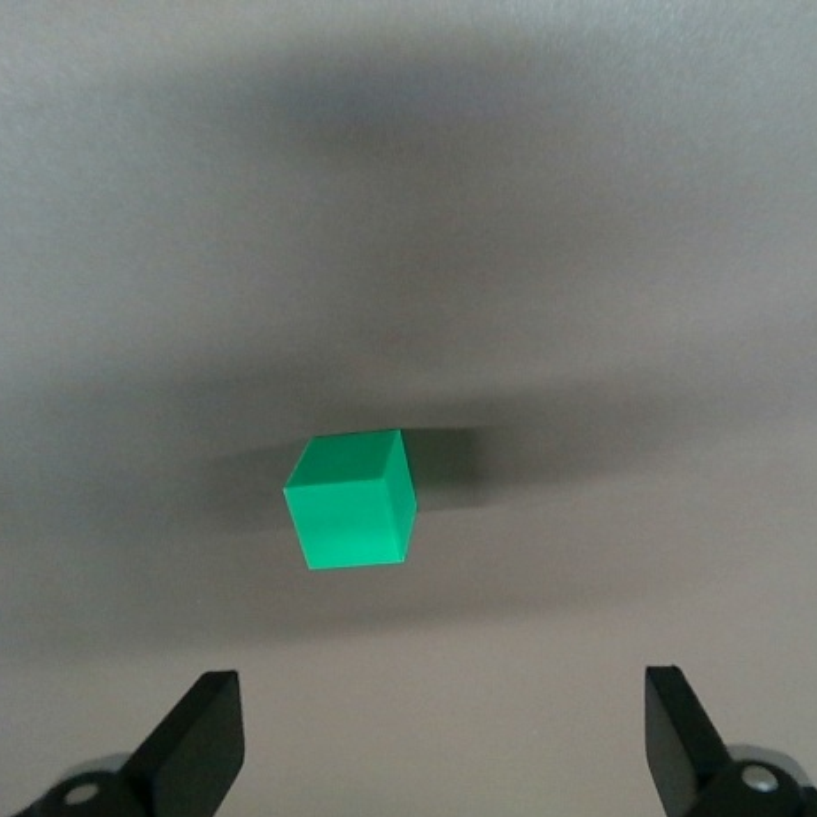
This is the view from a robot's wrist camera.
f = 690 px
Q1. Does the ray from the fingers go within 20 mm of the green cube?
(A) No
(B) Yes
A1. A

Q2. If the hand keeps moving straight where it points, how far until the fingertips are level with the green cube?
(A) 138 mm
(B) 74 mm
A2. B

